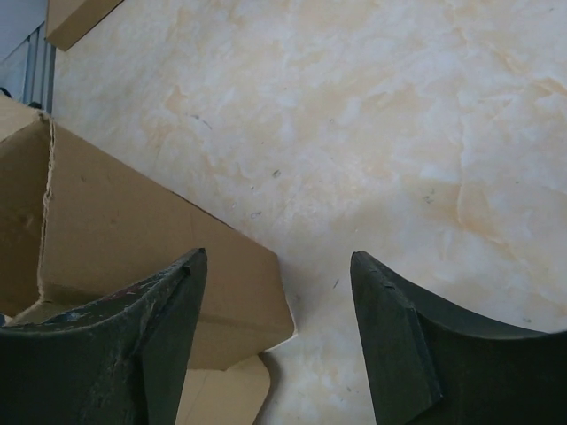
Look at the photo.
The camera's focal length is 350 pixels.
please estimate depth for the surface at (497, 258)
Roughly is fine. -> 20 centimeters
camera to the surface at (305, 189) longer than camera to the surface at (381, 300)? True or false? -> true
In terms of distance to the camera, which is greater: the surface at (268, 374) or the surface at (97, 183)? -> the surface at (268, 374)
